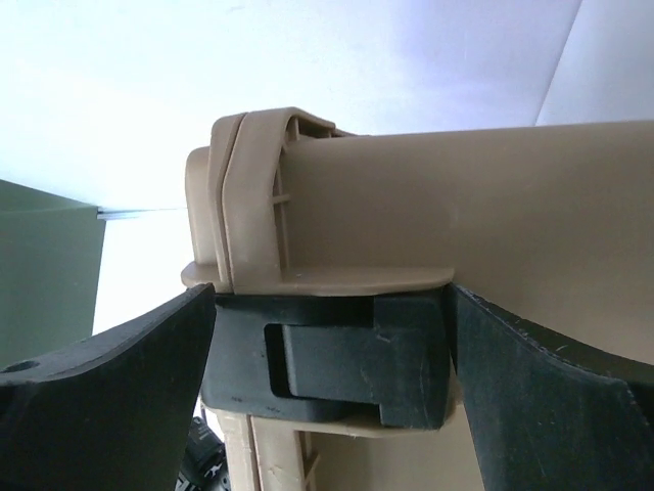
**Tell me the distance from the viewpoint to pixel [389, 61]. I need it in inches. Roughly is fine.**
16 inches.

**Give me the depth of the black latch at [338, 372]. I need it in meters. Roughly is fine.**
0.15 meters, roughly.

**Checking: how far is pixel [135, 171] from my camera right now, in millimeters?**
Looks like 718 millimeters.

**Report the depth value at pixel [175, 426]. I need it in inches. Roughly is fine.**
Around 4 inches.

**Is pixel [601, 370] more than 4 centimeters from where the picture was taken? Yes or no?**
yes

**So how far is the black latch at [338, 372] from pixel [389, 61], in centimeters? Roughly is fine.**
They're about 34 centimeters apart.

